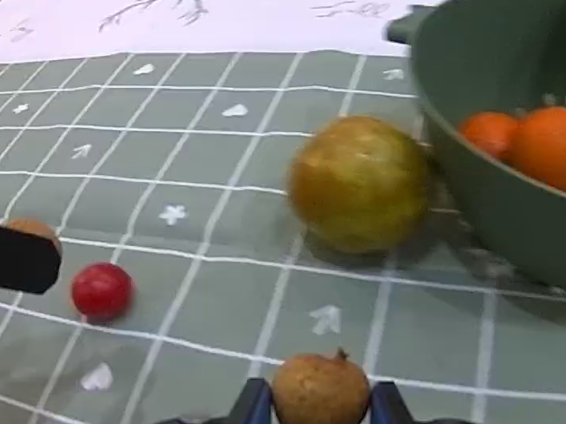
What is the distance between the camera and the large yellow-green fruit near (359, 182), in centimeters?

The depth is 24.9 cm.

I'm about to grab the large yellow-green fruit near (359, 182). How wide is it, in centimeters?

My estimate is 6.0 cm.

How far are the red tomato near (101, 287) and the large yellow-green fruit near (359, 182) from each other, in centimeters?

Looks like 13.1 cm.

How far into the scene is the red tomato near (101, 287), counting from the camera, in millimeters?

The depth is 273 mm.

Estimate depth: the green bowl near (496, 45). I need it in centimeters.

Roughly 32.1 cm from the viewpoint.

